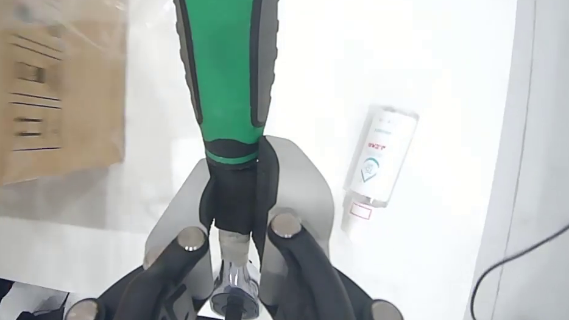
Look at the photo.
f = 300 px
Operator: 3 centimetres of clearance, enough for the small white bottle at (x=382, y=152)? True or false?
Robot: False
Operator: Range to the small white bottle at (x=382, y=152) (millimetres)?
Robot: I'd estimate 281 millimetres.
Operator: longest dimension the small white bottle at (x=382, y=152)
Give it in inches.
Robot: My estimate is 5.3 inches.
